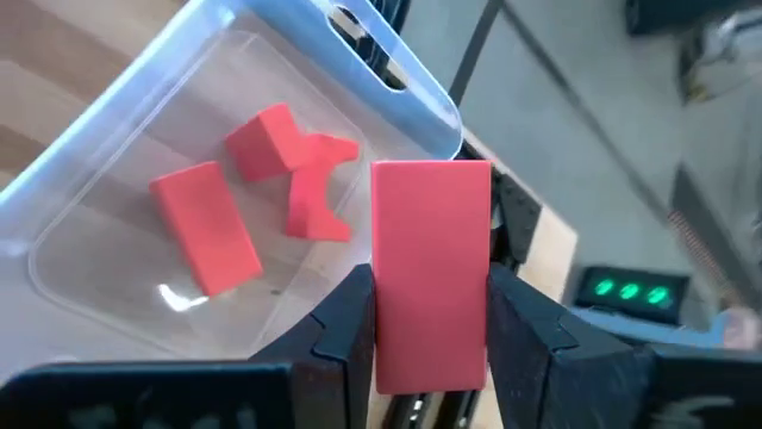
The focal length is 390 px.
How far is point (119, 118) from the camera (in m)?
0.193
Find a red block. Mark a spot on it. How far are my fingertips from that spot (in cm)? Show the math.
Where the fingertips would meet: at (425, 281), depth ≈ 10.9 cm
Red block: at (192, 192), depth ≈ 18.4 cm
Ahead = object depth - fingertip depth = 18.4 - 10.9 = 7.5 cm
Right of the fingertips ≈ -10.4 cm
Down from the fingertips ≈ -3.0 cm
Total distance = √(ahead² + right² + down²) = √(7.5² + (-10.4)² + (-3.0)²) = 13.2 cm
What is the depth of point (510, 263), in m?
0.354
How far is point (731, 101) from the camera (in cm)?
336.8
